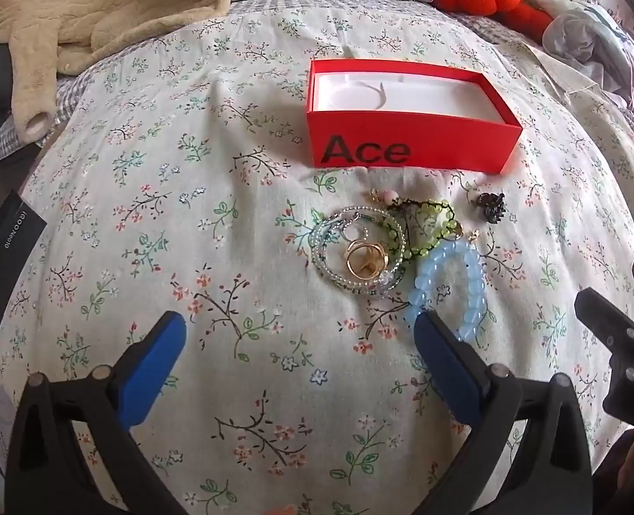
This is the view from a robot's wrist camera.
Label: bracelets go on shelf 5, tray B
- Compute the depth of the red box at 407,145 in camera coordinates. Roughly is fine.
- about 19 centimeters
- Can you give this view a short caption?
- Jewelry beside an open box
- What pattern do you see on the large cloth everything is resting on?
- It has small sprigs of flowers and leaves on a pale background.
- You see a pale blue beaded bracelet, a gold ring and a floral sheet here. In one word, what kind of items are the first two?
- Jewelry
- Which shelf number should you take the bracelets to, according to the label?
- Shelf 5
